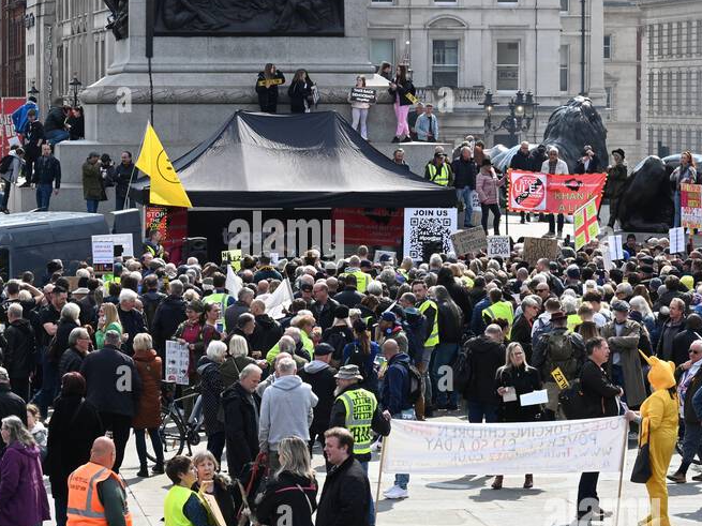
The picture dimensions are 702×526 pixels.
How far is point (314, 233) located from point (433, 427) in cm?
1579

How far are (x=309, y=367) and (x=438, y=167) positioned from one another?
1774 centimetres

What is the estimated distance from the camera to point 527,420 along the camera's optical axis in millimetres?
20163

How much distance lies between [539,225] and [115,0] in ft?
34.3

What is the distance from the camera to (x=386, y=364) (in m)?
21.2

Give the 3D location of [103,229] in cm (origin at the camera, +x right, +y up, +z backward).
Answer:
(-352, 47, -3223)

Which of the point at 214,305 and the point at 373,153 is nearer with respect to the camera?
the point at 214,305

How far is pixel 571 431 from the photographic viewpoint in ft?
61.6

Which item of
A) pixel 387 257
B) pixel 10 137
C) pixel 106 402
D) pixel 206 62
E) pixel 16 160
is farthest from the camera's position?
pixel 10 137

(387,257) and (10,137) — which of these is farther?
(10,137)

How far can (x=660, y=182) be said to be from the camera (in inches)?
1548

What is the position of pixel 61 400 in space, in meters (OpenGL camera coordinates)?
(-2.17, -1.03, -16.93)

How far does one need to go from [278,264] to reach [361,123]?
8288 millimetres

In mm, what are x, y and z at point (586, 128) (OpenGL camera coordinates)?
(4660, 2669, -45062)

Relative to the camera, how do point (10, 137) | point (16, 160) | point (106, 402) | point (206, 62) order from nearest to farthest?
point (106, 402), point (206, 62), point (16, 160), point (10, 137)

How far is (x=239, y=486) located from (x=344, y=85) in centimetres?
2428

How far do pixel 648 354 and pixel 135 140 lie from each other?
1768cm

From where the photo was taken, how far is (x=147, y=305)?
79.3ft

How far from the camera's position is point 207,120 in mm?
38134

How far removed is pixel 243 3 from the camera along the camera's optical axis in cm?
3802

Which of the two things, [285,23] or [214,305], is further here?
[285,23]

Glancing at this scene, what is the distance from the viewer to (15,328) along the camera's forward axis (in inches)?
872

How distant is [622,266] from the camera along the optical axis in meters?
29.1
